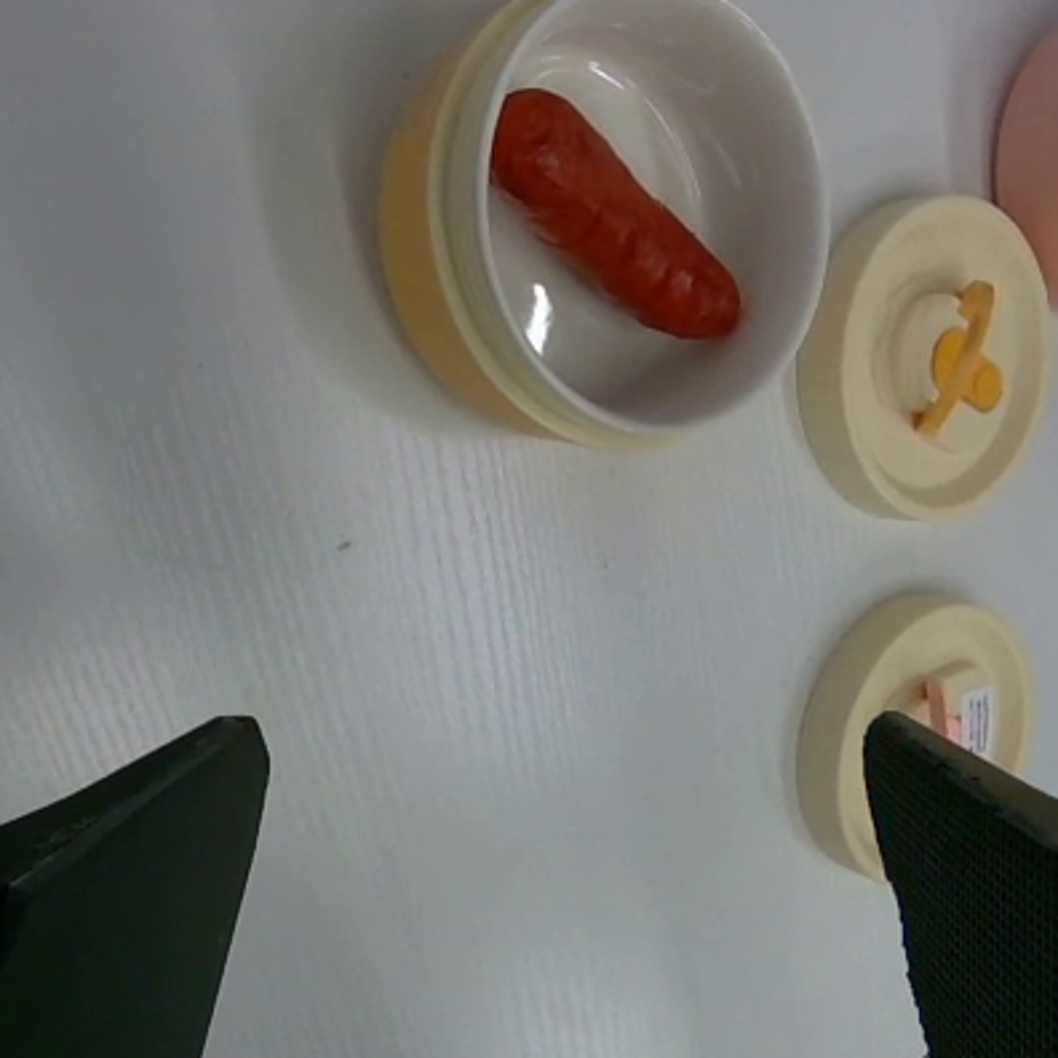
The real-world width of the sausage is close to 2.5 centimeters.
The actual distance between the white bowl at [655, 57] and the sausage at [562, 172] is close to 6.1 centimeters.
The depth of the white bowl at [655, 57] is 27.6 centimeters.
